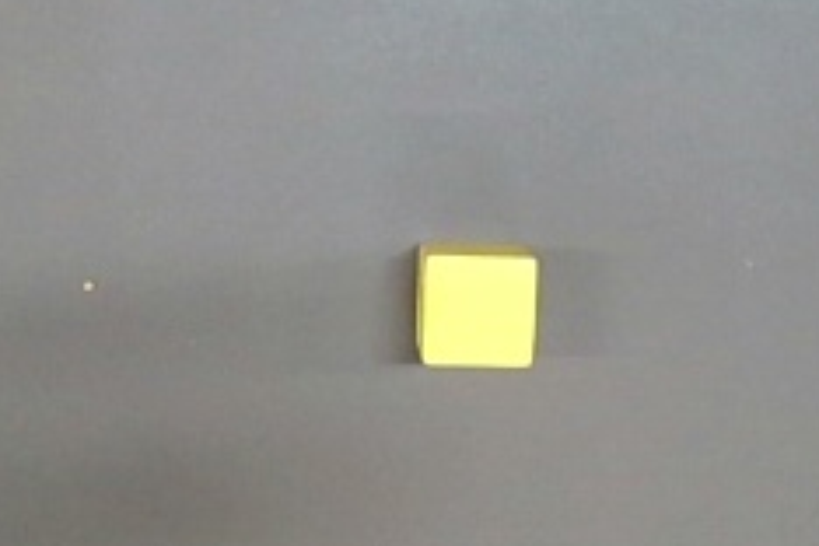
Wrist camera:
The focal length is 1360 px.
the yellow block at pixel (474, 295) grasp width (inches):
2.1
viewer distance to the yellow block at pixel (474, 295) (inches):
23.9
